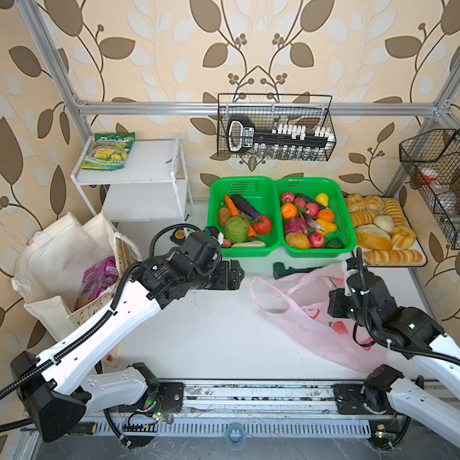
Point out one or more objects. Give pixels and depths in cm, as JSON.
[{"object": "yellow-green snack packet", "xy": [108, 152], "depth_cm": 85.5}, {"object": "red tomato", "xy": [262, 226], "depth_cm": 104.3}, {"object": "magenta snack bag", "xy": [93, 281], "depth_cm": 84.1}, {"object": "red-capped bottle", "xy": [427, 176], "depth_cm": 82.2}, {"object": "white two-tier shelf", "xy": [152, 183], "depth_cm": 82.5}, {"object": "white-green cucumber", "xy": [253, 244], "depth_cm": 102.3}]
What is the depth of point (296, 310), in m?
0.77
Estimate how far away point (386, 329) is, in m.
0.52
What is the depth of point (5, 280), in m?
0.67
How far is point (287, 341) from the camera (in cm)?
84.2
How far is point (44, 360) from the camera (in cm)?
40.4
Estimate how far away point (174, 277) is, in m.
0.48
